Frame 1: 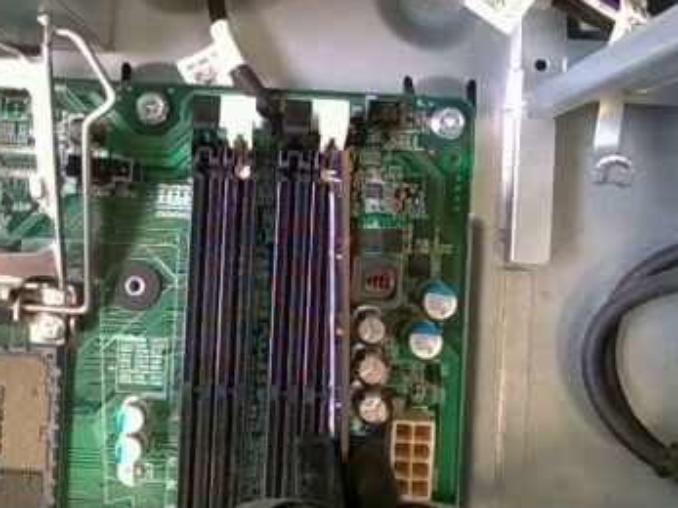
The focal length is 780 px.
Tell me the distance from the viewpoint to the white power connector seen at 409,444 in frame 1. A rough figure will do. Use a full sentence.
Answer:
The camera is separated from the white power connector seen at 409,444 in frame 1 by 18 cm.
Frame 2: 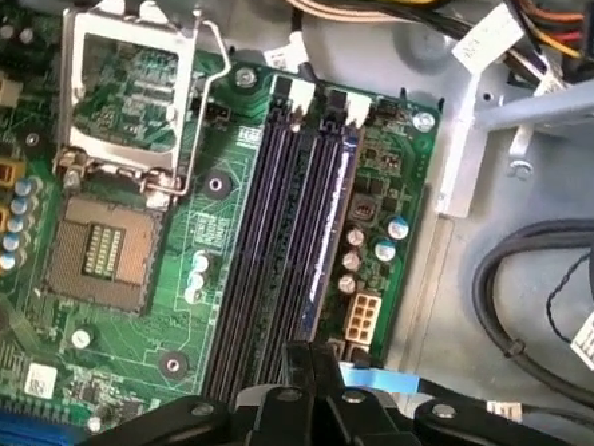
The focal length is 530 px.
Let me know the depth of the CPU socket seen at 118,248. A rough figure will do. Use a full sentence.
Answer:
From where the picture was taken, the CPU socket seen at 118,248 is about 21 cm away.
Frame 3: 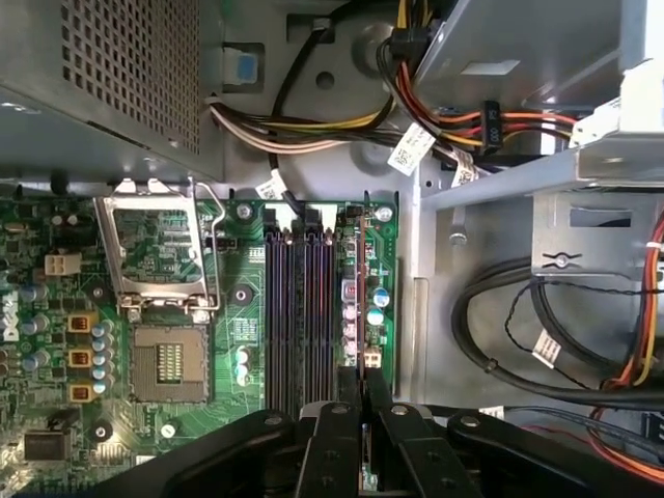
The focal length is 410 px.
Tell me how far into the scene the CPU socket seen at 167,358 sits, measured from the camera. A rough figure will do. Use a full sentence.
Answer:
Seen from the camera, the CPU socket seen at 167,358 lies at a depth of 21 cm.
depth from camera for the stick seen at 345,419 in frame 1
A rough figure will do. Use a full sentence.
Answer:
The estimated depth of the stick seen at 345,419 in frame 1 from the camera is 18 cm.
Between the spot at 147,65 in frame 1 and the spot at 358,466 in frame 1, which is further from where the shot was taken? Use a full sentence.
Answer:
Of the spot at 358,466 in frame 1 and the spot at 147,65 in frame 1, the more distant from the viewpoint is the spot at 147,65 in frame 1.
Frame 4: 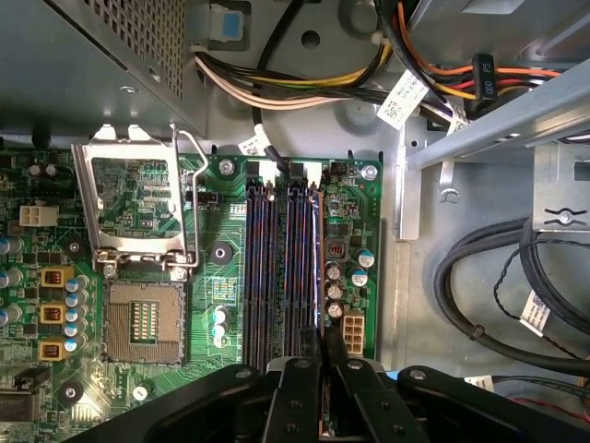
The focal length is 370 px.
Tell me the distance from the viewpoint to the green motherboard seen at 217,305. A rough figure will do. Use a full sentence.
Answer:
Measured from the camera, the green motherboard seen at 217,305 is 19 cm away.
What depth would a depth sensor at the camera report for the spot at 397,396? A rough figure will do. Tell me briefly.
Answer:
The depth of the spot at 397,396 is 9 cm.
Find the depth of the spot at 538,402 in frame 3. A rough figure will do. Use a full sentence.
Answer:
The z-distance from the camera to the spot at 538,402 in frame 3 is 23 cm.
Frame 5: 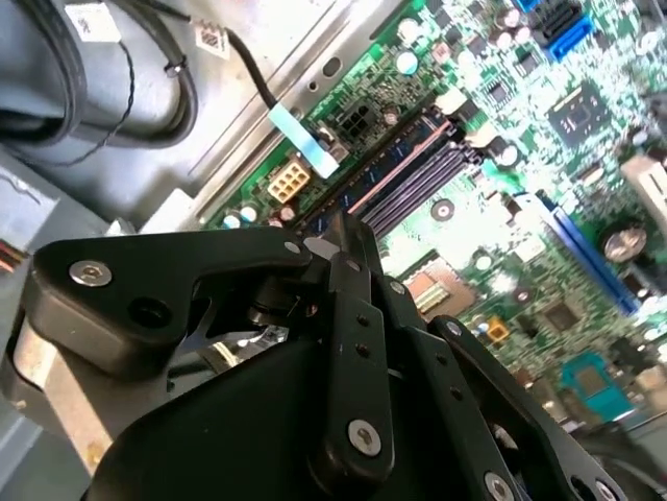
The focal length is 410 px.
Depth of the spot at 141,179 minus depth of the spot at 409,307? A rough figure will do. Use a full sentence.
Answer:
The spot at 141,179 is farther from the camera than the spot at 409,307 by 9 cm.
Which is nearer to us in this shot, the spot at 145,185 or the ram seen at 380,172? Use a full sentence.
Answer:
Between the spot at 145,185 and the ram seen at 380,172, the lens is nearest to the ram seen at 380,172.
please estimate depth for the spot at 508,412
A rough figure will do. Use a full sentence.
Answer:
Along the camera's viewing axis, the spot at 508,412 is 9 cm out.
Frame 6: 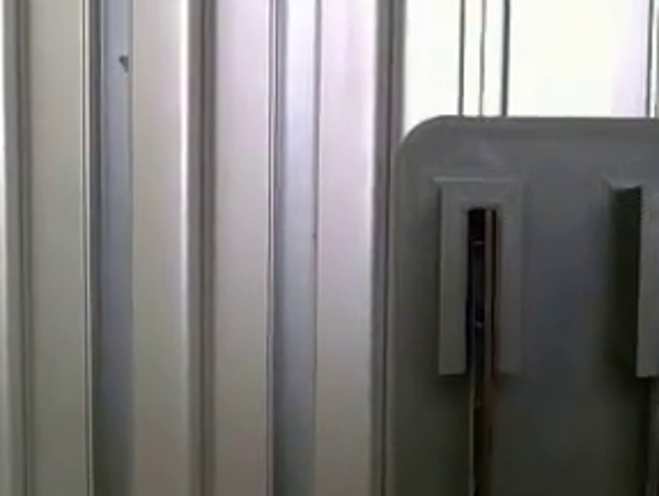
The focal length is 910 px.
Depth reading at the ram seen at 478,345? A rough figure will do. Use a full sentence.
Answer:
Looking through the camera, the ram seen at 478,345 is about 18 cm away.
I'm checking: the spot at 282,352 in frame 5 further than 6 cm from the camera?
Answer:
yes
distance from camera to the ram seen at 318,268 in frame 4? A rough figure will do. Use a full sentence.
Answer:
In camera coordinates, the ram seen at 318,268 in frame 4 has a depth of 18 cm.
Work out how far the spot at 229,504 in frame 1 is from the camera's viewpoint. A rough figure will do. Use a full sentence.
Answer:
The distance between the camera and the spot at 229,504 in frame 1 comes out to 18 cm.
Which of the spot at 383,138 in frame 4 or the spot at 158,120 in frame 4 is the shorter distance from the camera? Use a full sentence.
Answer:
Comparing how far the spot at 383,138 in frame 4 and the spot at 158,120 in frame 4 are from the camera, the nearer is the spot at 158,120 in frame 4.
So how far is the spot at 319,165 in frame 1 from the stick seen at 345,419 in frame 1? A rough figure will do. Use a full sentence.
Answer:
The spot at 319,165 in frame 1 and the stick seen at 345,419 in frame 1 sit about 6 cm from each other.
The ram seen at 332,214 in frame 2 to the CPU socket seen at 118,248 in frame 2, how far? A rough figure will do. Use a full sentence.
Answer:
distance from the ram seen at 332,214 in frame 2 to the CPU socket seen at 118,248 in frame 2 is roughly 9 cm
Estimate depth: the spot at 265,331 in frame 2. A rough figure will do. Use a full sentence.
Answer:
The range from the camera to the spot at 265,331 in frame 2 is 21 cm.
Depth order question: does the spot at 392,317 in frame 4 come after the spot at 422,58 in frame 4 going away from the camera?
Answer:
yes
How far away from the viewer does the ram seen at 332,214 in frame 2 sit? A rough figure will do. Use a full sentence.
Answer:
The depth of the ram seen at 332,214 in frame 2 is 20 cm.
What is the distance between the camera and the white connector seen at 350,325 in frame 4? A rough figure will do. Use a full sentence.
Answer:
The estimated depth of the white connector seen at 350,325 in frame 4 from the camera is 18 cm.
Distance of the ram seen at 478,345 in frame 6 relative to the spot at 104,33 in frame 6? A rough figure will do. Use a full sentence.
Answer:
Taking depth into account, the spot at 104,33 in frame 6 and the ram seen at 478,345 in frame 6 are 10 cm apart.
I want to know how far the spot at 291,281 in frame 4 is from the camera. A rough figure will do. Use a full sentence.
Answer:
The camera sees the spot at 291,281 in frame 4 at a depth of 18 cm.
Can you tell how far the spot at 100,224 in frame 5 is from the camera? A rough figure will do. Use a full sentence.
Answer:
The camera is separated from the spot at 100,224 in frame 5 by 21 cm.
